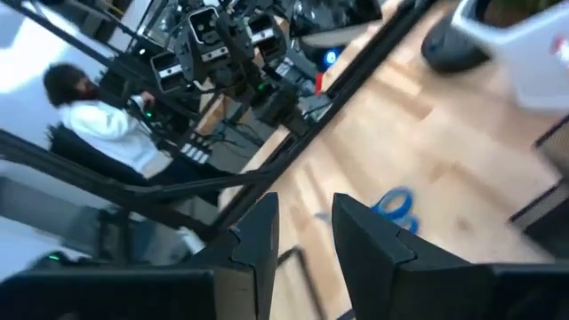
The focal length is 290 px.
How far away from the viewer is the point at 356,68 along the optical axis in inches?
24.42

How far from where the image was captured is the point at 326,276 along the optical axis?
16.68 inches

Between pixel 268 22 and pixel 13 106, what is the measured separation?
3986 mm

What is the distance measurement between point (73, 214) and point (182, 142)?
8.426ft

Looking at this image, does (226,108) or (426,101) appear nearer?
(426,101)

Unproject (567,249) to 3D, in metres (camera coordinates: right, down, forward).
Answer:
(0.235, 0.076, 0.237)

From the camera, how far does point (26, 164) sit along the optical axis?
55.0cm

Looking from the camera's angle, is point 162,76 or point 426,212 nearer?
point 426,212

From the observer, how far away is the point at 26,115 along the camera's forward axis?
3169 mm

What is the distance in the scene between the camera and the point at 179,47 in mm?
394

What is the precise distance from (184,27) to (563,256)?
471 millimetres

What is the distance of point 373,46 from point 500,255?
473 millimetres

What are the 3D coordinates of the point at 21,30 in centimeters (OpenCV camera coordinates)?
(-265.7, -129.2, 291.8)

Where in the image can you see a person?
(98,116)

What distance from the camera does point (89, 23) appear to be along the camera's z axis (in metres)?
3.38

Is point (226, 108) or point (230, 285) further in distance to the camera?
point (226, 108)

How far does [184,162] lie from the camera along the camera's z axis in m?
1.88

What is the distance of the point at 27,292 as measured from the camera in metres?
0.03
